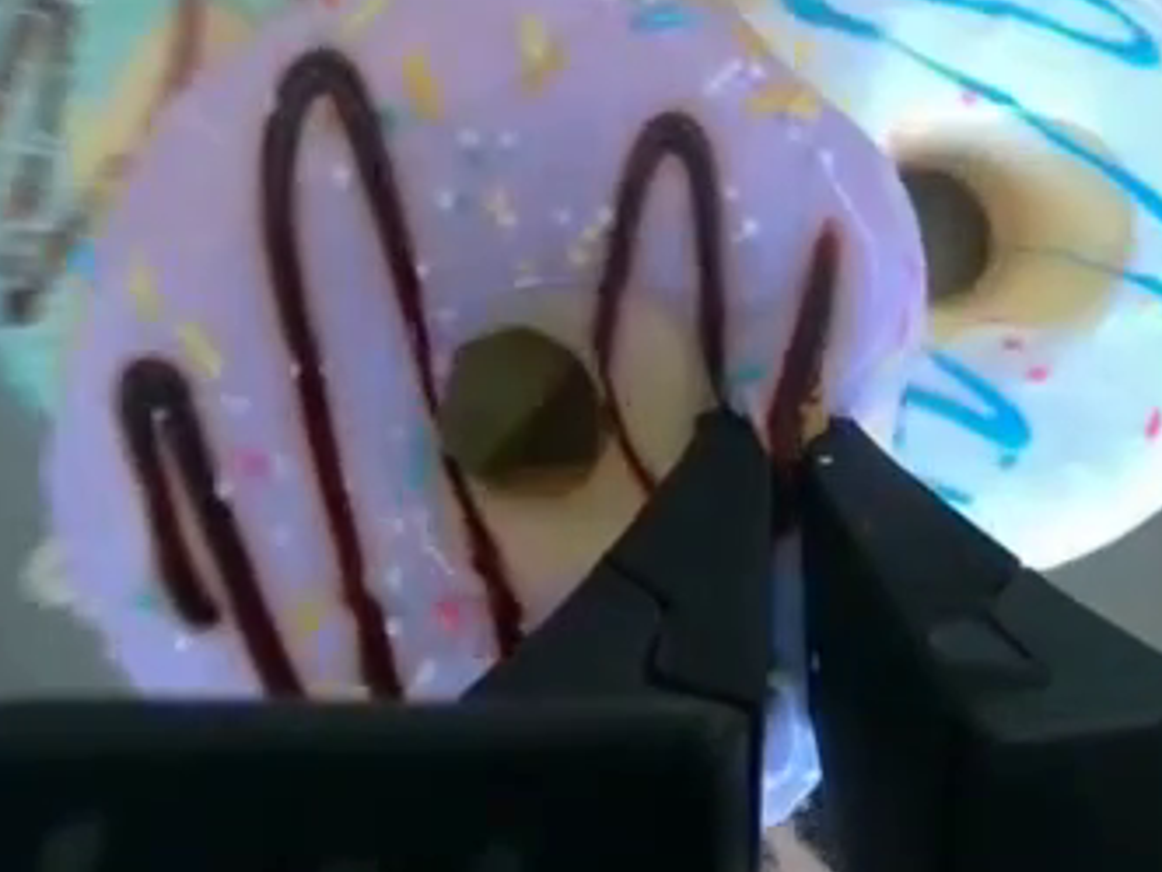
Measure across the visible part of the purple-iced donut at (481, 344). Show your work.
True span ≈ 8.4 cm
Opposite edges: (65, 555), (793, 76)
Span in pixels = sqrt((793 - 65)^2 + (555 - 76)^2) = 871 px
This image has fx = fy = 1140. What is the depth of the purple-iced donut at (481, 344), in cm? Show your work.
Depth = focal length * true span / span in pixels = 1140 * 8.4 / 871 = 11.0 cm
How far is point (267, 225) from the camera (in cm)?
11.0
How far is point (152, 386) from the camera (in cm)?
10.9
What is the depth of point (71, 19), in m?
0.13
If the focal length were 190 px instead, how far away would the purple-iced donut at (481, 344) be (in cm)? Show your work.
Depth = focal length * true span / span in pixels = 190 * 8.4 / 871 = 1.8 cm
